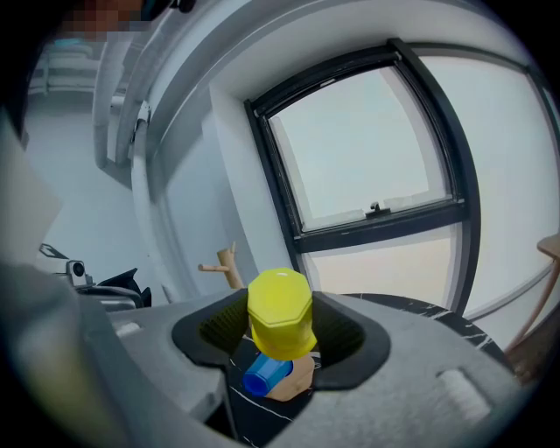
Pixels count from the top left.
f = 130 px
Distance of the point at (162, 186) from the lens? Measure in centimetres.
82.0
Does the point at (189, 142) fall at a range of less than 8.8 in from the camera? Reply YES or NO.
NO
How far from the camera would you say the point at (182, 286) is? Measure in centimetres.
90.4
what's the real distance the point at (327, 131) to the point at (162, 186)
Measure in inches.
47.8
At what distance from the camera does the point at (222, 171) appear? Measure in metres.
0.445
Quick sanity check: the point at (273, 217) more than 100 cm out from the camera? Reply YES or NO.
NO
